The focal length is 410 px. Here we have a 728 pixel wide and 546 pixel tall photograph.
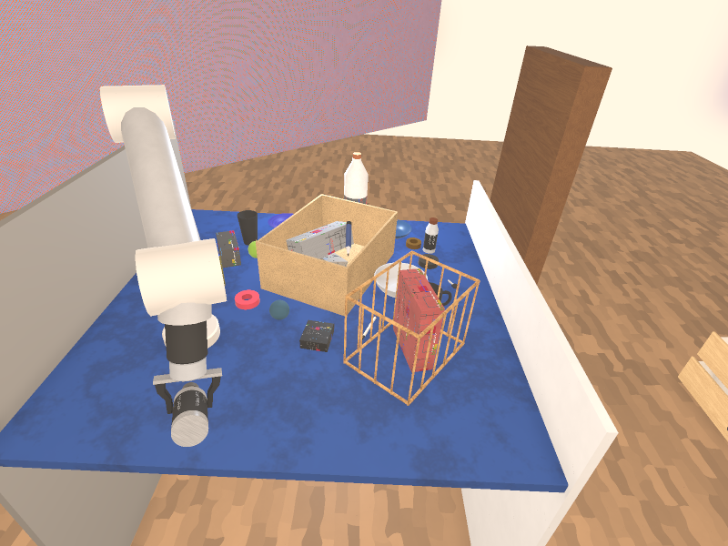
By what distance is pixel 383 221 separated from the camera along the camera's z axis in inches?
57.42

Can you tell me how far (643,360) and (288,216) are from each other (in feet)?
6.680

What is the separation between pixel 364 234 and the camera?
4.987ft

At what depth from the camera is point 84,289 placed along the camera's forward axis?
1096 millimetres

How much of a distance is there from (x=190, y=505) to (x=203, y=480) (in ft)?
0.319

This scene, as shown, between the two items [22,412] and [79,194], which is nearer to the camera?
[22,412]

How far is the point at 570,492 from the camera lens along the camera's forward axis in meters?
0.816

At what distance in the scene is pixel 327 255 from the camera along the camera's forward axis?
1.304m

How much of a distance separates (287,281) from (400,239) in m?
0.547

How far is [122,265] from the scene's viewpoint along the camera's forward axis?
1.266 m

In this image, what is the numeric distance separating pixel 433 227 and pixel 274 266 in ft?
1.939

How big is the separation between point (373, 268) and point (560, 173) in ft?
4.608

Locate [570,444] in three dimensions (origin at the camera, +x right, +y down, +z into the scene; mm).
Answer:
(411, 342, 822)

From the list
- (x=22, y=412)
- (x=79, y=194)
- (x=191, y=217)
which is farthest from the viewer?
(x=79, y=194)

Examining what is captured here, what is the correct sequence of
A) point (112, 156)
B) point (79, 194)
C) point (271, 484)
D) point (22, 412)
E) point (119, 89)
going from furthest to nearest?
point (271, 484) → point (112, 156) → point (79, 194) → point (22, 412) → point (119, 89)

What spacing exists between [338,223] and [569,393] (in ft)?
2.748

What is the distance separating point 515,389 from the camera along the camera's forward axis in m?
1.016

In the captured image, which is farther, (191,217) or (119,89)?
(119,89)

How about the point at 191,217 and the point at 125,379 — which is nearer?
the point at 191,217

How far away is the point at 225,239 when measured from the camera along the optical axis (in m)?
1.409

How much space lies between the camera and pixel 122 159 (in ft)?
4.062

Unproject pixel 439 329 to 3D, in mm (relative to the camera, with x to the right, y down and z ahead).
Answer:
(178, 135, 978)

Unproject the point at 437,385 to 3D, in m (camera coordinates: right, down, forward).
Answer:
(0.180, 0.277, 1.014)
